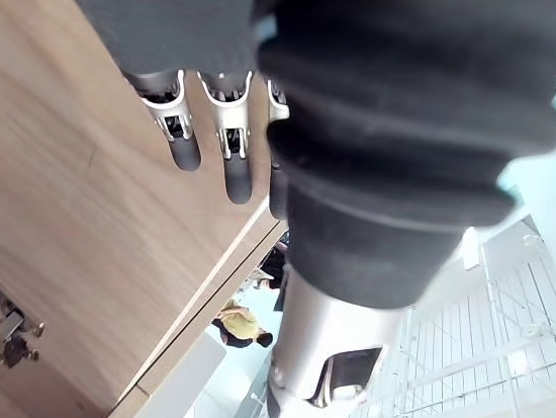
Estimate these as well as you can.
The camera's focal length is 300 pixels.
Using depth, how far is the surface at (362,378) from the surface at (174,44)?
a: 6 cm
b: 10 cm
b
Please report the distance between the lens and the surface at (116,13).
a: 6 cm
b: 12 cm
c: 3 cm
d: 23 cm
a
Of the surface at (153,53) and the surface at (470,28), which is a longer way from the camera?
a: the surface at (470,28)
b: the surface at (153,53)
b
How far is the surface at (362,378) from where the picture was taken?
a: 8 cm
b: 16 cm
a
